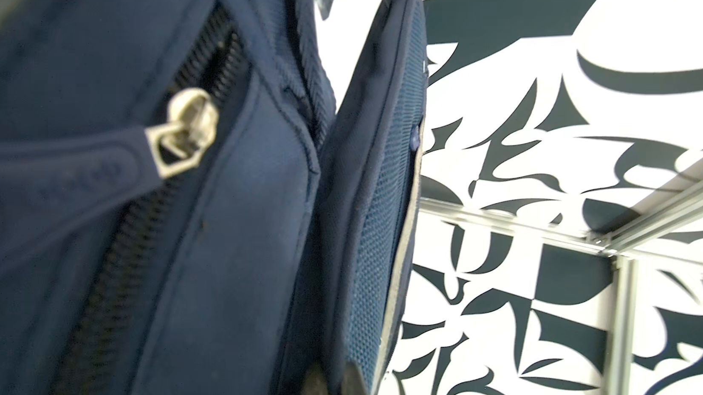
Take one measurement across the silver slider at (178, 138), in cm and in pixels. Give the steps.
Physical size ≈ 1.9 cm
Opposite edges: (156, 167), (212, 97)
Apparent size = √((212 − 156)² + (167 − 97)²) = 90 px
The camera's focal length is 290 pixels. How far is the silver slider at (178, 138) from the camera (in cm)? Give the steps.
Distance from the camera = focal length × physical size / apparent size = 290 × 1.9 / 90 = 6.1 cm
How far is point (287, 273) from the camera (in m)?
0.084
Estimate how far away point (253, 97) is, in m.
0.071
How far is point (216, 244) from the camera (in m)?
0.066
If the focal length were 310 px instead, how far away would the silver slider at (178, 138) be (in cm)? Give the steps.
Distance from the camera = focal length × physical size / apparent size = 310 × 1.9 / 90 = 6.5 cm
